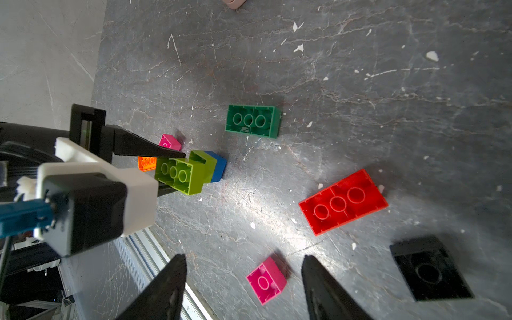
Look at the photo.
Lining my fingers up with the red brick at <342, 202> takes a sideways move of 8.5 centimeters to the right.
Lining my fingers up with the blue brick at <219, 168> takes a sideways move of 4.0 centimeters to the left.
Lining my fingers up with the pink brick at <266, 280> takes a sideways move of 2.1 centimeters to the right.
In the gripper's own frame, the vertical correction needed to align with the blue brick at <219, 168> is 3.2 centimeters down.
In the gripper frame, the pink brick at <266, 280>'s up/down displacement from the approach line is 12.1 centimeters down.
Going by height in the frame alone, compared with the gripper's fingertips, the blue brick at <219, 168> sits higher.
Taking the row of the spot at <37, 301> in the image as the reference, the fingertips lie above it.
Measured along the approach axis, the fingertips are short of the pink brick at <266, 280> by 6.6 centimeters.
